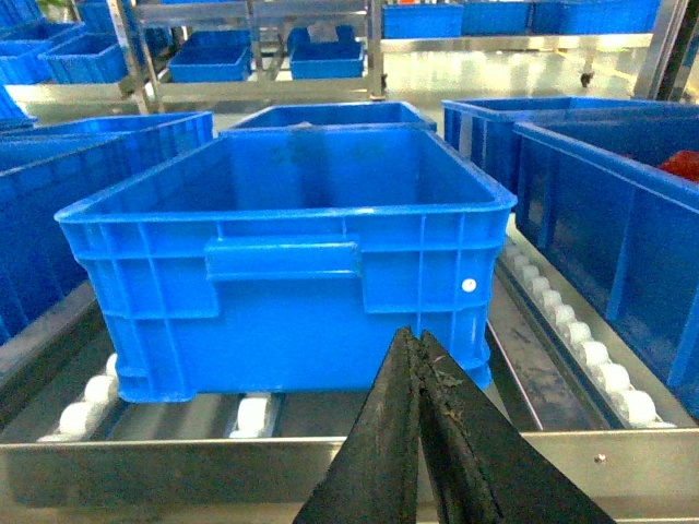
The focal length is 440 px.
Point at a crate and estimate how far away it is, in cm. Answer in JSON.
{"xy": [285, 296], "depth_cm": 31.3}
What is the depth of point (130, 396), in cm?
35.5
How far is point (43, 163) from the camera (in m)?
0.509
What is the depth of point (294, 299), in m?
0.314
